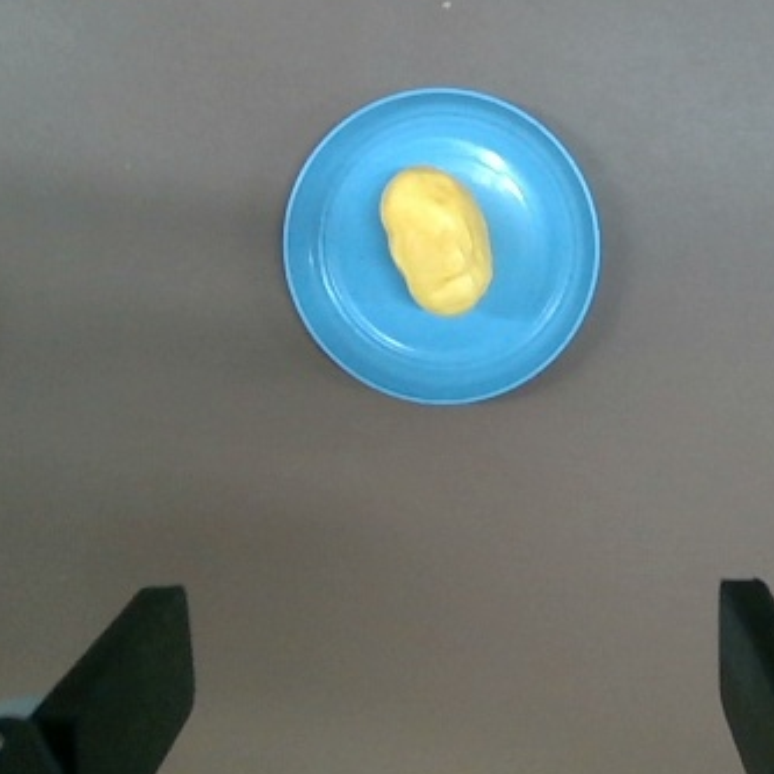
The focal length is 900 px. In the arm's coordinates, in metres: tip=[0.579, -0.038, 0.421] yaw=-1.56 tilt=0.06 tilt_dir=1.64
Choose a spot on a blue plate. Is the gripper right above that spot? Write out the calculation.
Blue plate: at (412, 354)
Going straight down, the gripper lands at: (532, 286)
Offset right in the picture ~ -0.077 m
Offset up in the picture ~ -0.043 m
Picture right, in the arm's axes = (cos(yaw), sin(yaw)) = (cos(-1.56), sin(-1.56)) = (0.011, -1.000)
Picture up, in the arm's axes = (-sin(yaw), cos(yaw)) = (1.000, 0.011)
Move = offset right * picture right + offset up * picture up = -0.077 * (0.011, -1.000) + (-0.043) * (1.000, 0.011) = (-0.044, 0.077) m
New position = tip + move = (0.579, -0.038) + (-0.044, 0.077) = (0.535, 0.039) m
Distance to move = sqrt((-0.044)**2 + 0.077**2) = 0.089 m
Lined up (within 0.02 m)? 0.089 >= 0.02, so no
